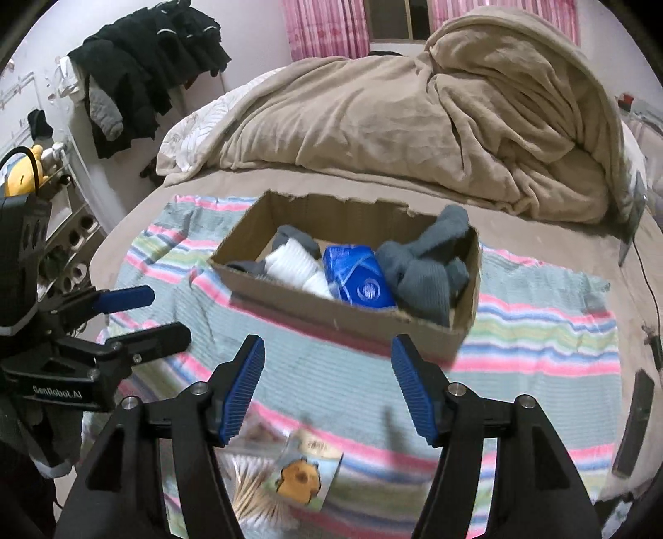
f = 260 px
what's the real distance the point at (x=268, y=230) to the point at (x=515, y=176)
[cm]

41.9 cm

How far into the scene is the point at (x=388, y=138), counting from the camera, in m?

0.401 m

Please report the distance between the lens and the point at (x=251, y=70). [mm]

1756 mm

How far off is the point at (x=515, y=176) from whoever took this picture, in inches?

13.1 in

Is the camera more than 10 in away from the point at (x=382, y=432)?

no

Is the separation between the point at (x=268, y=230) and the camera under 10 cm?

no

